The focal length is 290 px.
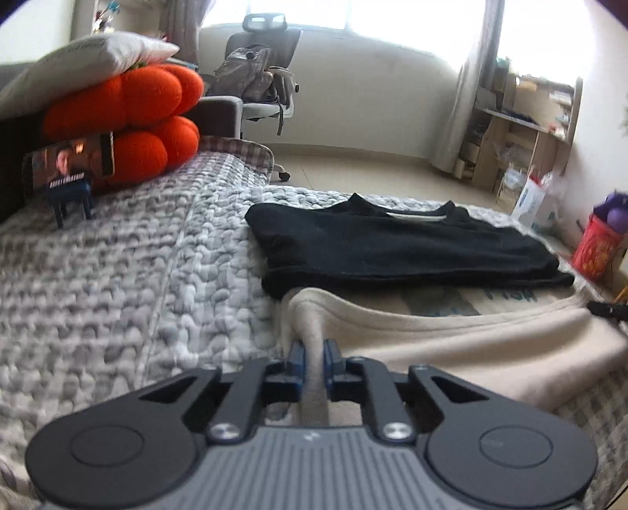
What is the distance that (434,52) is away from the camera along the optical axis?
177.2 centimetres

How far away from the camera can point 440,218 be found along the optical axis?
1.247 feet

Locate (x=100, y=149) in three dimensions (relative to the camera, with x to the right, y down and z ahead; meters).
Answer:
(-0.319, -0.194, 0.329)

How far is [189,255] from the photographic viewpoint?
0.26 meters

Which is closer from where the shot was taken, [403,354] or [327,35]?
[403,354]

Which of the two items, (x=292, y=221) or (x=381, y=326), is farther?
(x=292, y=221)

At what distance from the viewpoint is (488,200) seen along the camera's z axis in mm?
1959

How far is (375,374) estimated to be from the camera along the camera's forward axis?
90mm

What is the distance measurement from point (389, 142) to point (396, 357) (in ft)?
8.06

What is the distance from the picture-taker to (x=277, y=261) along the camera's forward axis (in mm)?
216

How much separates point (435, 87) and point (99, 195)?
2559 millimetres

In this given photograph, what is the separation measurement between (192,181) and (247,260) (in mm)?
297

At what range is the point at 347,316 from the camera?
18.0 centimetres

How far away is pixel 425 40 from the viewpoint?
1707mm

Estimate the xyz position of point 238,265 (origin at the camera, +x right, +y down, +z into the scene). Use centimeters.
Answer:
(-6.4, -1.0, 25.1)

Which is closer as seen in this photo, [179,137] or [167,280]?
[167,280]

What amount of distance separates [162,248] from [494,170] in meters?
2.65

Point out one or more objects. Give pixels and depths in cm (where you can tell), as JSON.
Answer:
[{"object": "red bucket", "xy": [597, 247]}, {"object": "blue stand", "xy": [70, 191], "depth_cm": 30.4}, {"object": "folded black shirt", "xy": [393, 247], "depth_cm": 27.6}, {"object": "beige sweatshirt", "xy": [471, 337], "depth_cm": 17.4}, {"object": "white pillow", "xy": [86, 63]}, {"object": "quilted bed", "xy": [117, 275], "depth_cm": 25.2}]
